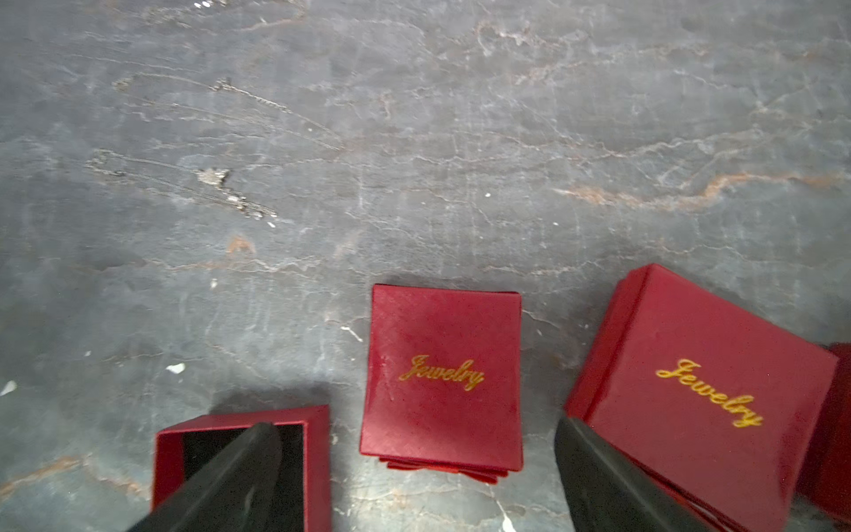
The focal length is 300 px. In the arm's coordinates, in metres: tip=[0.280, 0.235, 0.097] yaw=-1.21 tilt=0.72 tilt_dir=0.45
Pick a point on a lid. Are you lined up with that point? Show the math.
Lid: at (442, 377)
Going straight down, the gripper lands at: (427, 400)
Offset right in the picture ~ 0.007 m
Offset up in the picture ~ 0.011 m
Picture right, in the arm's axes = (cos(yaw), sin(yaw)) = (cos(-1.21), sin(-1.21)) = (0.353, -0.936)
Picture up, in the arm's axes = (-sin(yaw), cos(yaw)) = (0.936, 0.353)
Move = offset right * picture right + offset up * picture up = 0.007 * (0.353, -0.936) + 0.011 * (0.936, 0.353) = (0.013, -0.003) m
New position = tip + move = (0.280, 0.235) + (0.013, -0.003) = (0.293, 0.232) m
Distance to move = sqrt(0.013**2 + (-0.003)**2) = 0.013 m
Lined up (within 0.02 m)? 0.013 < 0.02, so yes
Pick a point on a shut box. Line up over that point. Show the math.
Shut box: at (705, 391)
Going straight down, the gripper lands at: (427, 400)
Offset right in the picture ~ 0.127 m
Offset up in the picture ~ 0.009 m
Picture right, in the arm's axes = (cos(yaw), sin(yaw)) = (cos(-1.21), sin(-1.21)) = (0.353, -0.936)
Picture up, in the arm's axes = (-sin(yaw), cos(yaw)) = (0.936, 0.353)
Move = offset right * picture right + offset up * picture up = 0.127 * (0.353, -0.936) + 0.009 * (0.936, 0.353) = (0.053, -0.116) m
New position = tip + move = (0.280, 0.235) + (0.053, -0.116) = (0.333, 0.119) m
Distance to move = sqrt(0.053**2 + (-0.116)**2) = 0.128 m
Lined up to begin with (within 0.02 m)? 0.128 >= 0.02, so no
